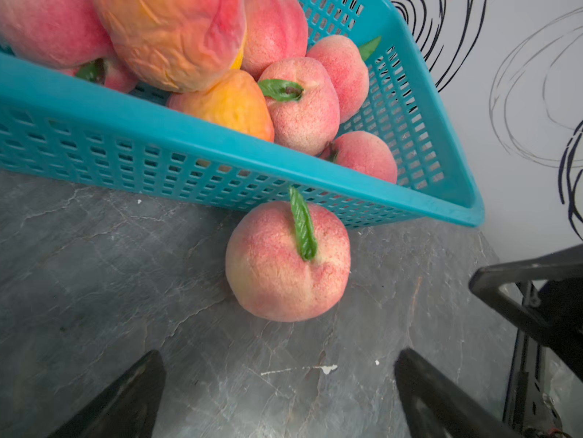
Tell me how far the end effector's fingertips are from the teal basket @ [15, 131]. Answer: The separation between the fingertips and the teal basket measures 5.2 inches.
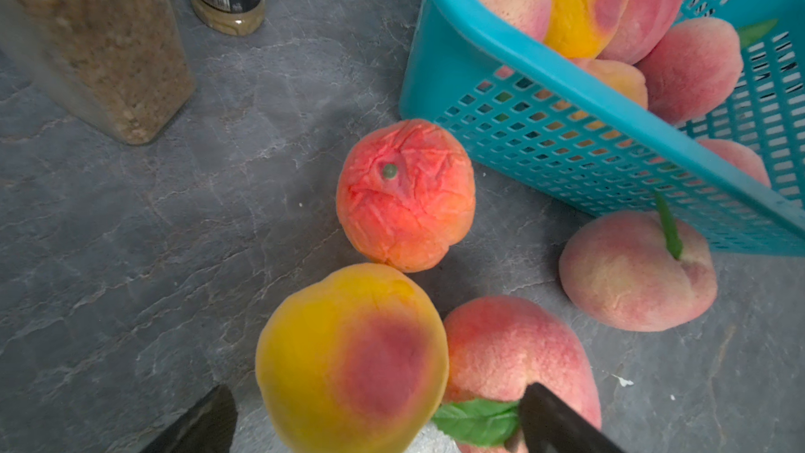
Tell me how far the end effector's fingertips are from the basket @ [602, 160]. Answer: The separation between the fingertips and the basket measures 6.5 inches.
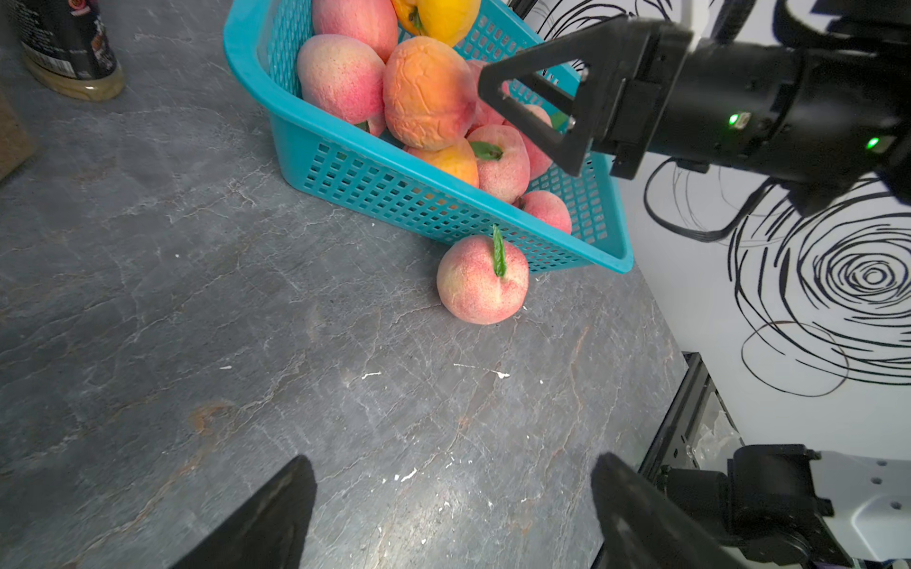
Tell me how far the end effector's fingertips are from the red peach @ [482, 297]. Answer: The separation between the fingertips and the red peach @ [482, 297] measures 6.5 inches.
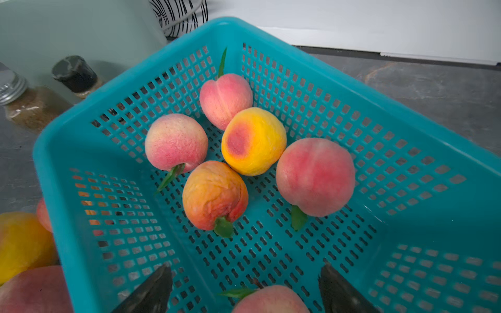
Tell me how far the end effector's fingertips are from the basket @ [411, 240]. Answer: The separation between the fingertips and the basket measures 7.2 inches.
